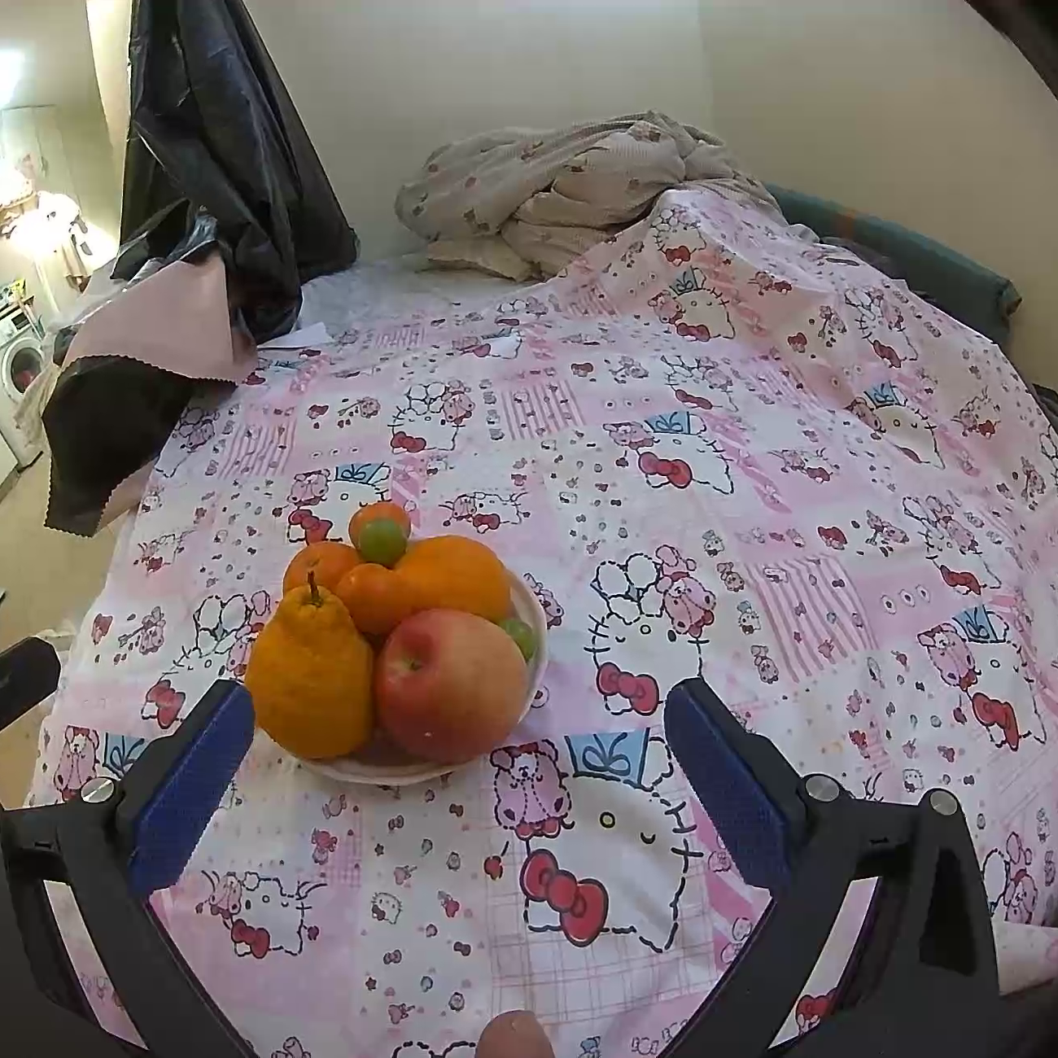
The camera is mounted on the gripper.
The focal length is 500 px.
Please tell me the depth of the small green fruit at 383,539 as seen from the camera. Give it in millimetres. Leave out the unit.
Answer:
331
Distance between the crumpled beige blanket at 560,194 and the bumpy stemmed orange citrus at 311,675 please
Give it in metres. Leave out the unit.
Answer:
0.953
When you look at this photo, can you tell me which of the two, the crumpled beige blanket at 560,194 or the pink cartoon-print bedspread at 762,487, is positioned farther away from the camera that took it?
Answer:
crumpled beige blanket
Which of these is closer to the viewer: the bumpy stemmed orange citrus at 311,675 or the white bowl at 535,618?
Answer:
bumpy stemmed orange citrus
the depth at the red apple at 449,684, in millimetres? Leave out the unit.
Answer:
228
